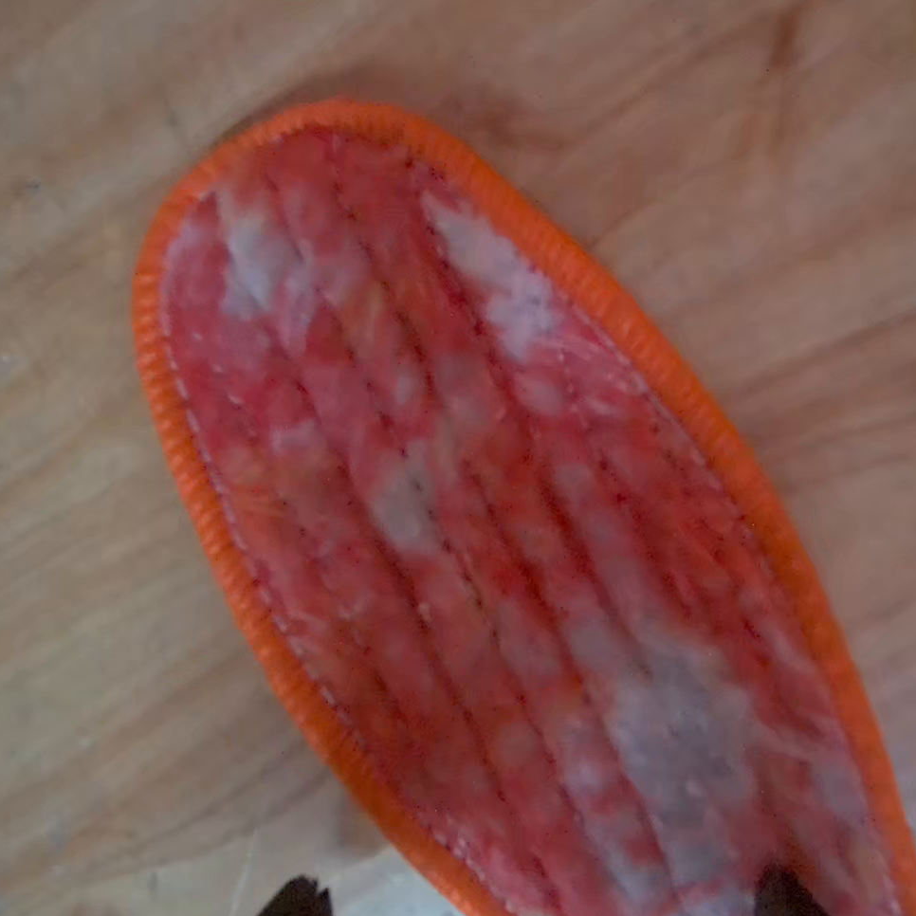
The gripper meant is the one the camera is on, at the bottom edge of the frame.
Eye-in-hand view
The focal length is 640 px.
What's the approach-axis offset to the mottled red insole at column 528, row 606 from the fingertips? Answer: Approximately 0.7 in.
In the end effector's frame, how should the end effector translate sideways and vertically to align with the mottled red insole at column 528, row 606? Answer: Left: 0.1 in / up: 1.5 in.
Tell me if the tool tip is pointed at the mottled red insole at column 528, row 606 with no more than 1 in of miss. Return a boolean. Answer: False
